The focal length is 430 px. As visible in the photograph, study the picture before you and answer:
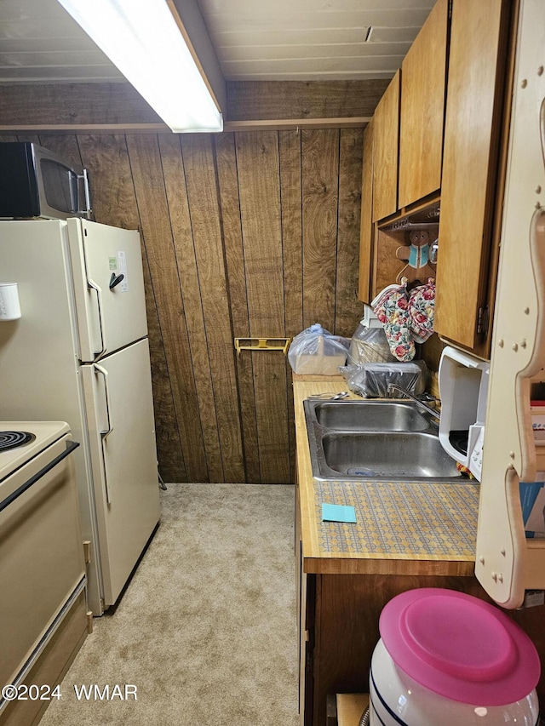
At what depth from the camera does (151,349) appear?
289 centimetres

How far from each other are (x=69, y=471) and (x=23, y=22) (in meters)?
1.84

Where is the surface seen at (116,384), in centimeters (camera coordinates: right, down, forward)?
(-74, 10, 205)

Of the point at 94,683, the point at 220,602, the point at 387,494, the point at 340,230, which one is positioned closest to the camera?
the point at 387,494

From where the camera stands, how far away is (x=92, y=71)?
7.35 ft

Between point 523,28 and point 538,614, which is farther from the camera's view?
point 538,614

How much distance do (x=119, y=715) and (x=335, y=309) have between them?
7.35 feet

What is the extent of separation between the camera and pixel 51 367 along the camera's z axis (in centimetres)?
180

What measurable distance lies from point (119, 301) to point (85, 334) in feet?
1.18

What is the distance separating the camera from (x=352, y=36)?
1905mm

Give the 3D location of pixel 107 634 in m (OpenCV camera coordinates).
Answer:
(-0.73, 1.21, 1.92)

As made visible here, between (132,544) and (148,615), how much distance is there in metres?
0.36

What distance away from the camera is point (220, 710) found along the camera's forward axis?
62.6 inches

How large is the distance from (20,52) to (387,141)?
5.78 ft

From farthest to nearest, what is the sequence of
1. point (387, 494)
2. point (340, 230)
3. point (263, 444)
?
1. point (263, 444)
2. point (340, 230)
3. point (387, 494)

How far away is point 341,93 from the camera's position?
236 cm

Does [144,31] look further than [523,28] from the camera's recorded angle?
Yes

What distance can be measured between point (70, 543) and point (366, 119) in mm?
2469

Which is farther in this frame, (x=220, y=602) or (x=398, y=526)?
(x=220, y=602)

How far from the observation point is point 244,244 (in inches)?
104

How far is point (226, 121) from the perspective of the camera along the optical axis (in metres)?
2.39

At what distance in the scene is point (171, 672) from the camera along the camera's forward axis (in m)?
1.74

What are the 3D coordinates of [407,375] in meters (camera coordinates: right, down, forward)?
(0.65, 0.06, 2.10)
